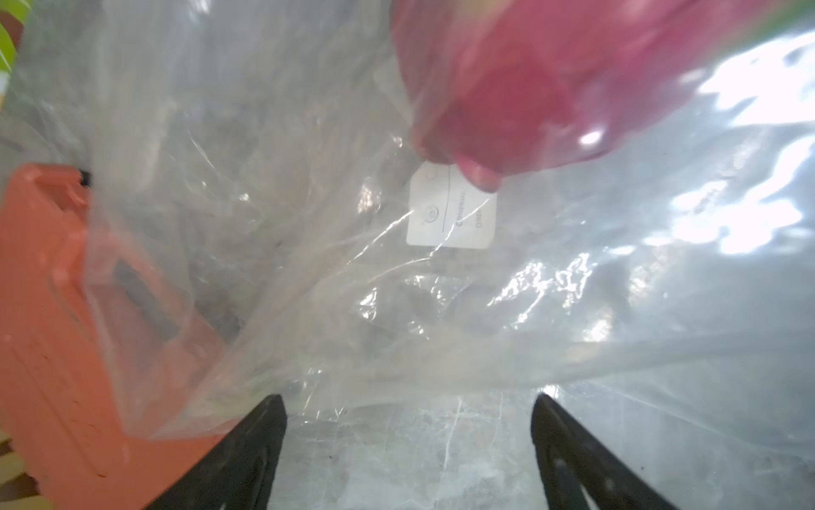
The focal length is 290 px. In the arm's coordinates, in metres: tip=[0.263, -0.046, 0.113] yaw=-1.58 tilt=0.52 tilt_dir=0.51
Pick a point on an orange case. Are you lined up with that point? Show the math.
Orange case: pixel (94, 468)
Going straight down, the gripper lands at: (447, 328)
Offset right in the image ≈ -0.245 m
Offset up in the image ≈ -0.097 m
Image right, in the arm's axes = (cos(yaw), sin(yaw)) = (cos(-1.58), sin(-1.58)) = (-0.009, -1.000)
Image up, in the arm's axes = (-sin(yaw), cos(yaw)) = (1.000, -0.009)
Move = offset right × image right + offset up × image up = -0.245 × (-0.009, -1.000) + (-0.097) × (1.000, -0.009) = (-0.095, 0.246) m
Target = tip + move = (0.263, -0.046) + (-0.095, 0.246) = (0.168, 0.200) m
Distance to move = √((-0.095)² + 0.246²) = 0.264 m
Lined up (within 0.02 m)? 0.264 ≥ 0.02, so no
